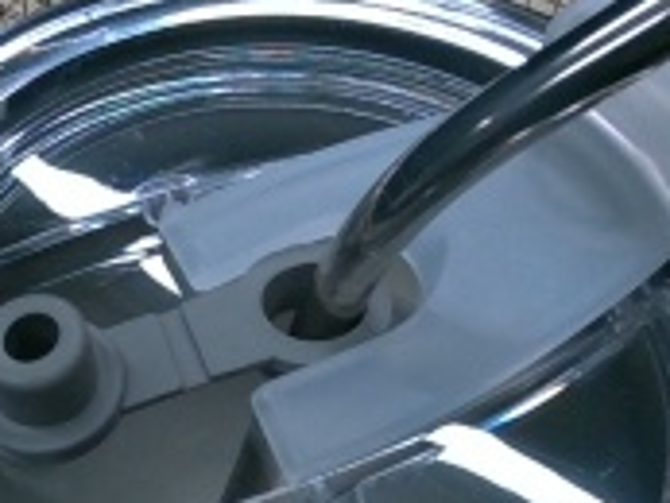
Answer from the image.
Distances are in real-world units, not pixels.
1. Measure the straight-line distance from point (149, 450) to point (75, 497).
0.3 inches.
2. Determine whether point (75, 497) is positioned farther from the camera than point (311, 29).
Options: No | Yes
No
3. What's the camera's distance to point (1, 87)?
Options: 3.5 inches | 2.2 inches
3.5 inches
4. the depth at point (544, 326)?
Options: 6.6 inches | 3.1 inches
3.1 inches
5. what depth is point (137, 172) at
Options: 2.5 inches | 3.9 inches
3.9 inches
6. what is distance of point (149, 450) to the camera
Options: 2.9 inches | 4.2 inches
2.9 inches
